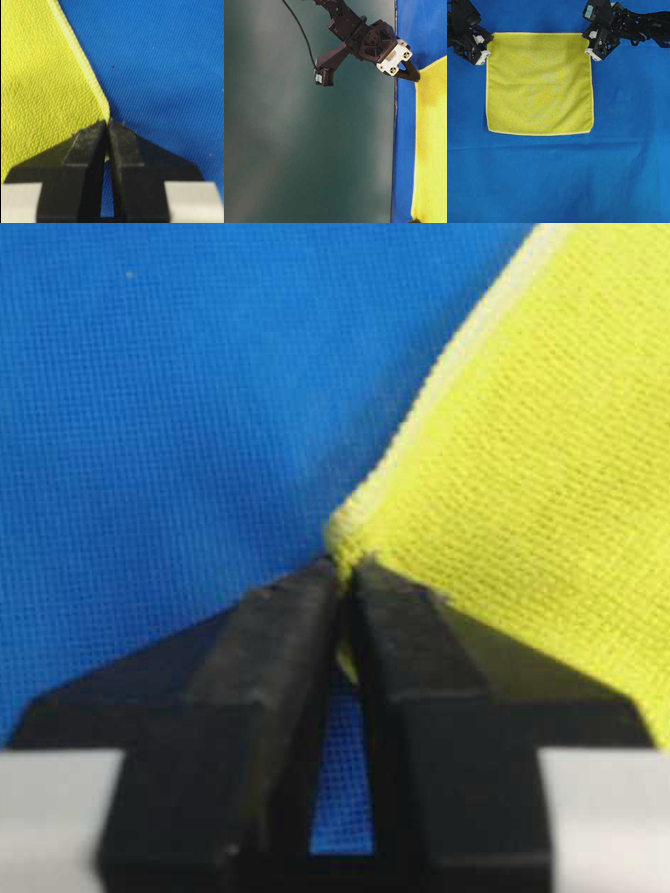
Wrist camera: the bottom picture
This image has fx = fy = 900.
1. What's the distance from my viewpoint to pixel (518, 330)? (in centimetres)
I'd estimate 17.2 centimetres.
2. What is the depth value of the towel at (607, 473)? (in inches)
The depth is 6.5 inches.
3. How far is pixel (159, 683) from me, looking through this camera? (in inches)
Pixel (159, 683) sits about 3.2 inches away.
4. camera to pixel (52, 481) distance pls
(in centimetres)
14.7 centimetres or so.
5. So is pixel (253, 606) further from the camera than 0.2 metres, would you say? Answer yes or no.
No
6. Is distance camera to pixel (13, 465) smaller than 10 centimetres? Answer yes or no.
No
